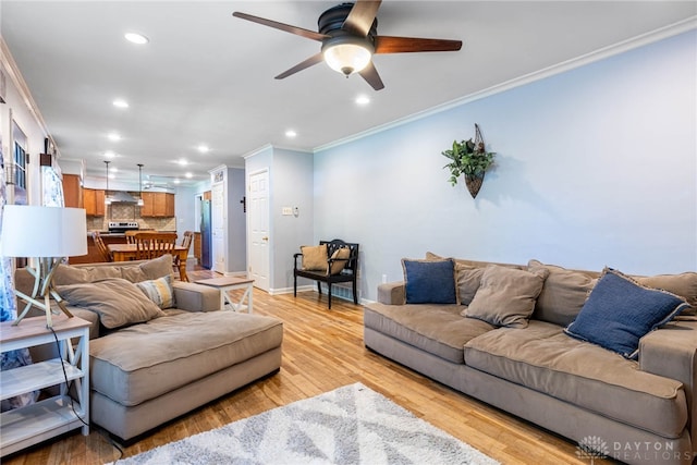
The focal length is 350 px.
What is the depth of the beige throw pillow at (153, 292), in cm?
293.4
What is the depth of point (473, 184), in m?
3.50
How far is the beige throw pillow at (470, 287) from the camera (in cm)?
319.7
